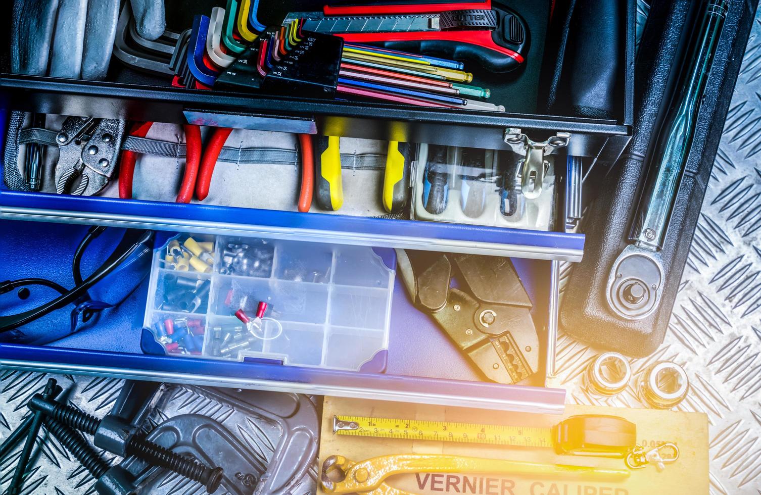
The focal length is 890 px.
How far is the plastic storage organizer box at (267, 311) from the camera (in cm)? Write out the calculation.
Edges: (148, 290), (390, 311)
True span parallel to the image plane ≈ 16.4 cm
Apparent span = √((390 - 148)² + (311 - 290)²) = 243 px
Distance = focal length · true span / apparent span = 890 · 16.4 / 243 = 60.1 cm
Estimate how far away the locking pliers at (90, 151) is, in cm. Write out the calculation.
Edges: (89, 118), (89, 195)
True span parallel to the image plane ≈ 5.2 cm
Apparent span = 195 - 118 = 77 px
Distance = focal length · true span / apparent span = 890 · 5.2 / 77 = 60.1 cm
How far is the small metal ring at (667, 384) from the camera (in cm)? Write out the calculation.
Edges: (639, 385), (688, 385)
True span parallel to the image plane ≈ 3.5 cm
Apparent span = 688 - 639 = 49 px
Distance = focal length · true span / apparent span = 890 · 3.5 / 49 = 63.6 cm
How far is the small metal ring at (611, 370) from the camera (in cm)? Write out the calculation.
Edges: (586, 373), (631, 373)
True span parallel to the image plane ≈ 3.2 cm
Apparent span = 631 - 586 = 45 px
Distance = focal length · true span / apparent span = 890 · 3.2 / 45 = 63.3 cm
